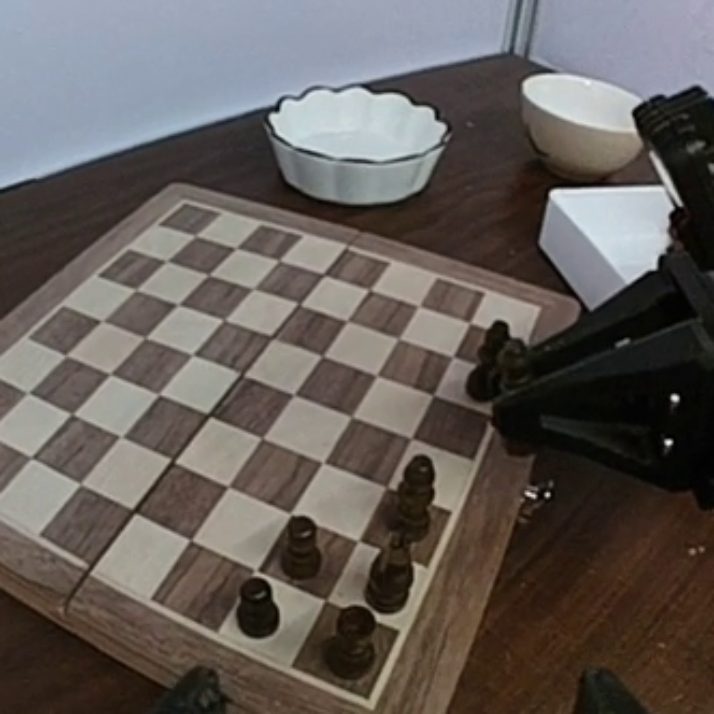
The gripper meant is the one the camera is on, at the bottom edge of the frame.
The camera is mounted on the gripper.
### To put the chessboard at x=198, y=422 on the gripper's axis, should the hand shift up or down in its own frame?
down

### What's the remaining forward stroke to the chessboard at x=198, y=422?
around 0.211m

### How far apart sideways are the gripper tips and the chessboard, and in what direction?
0.092m to the left

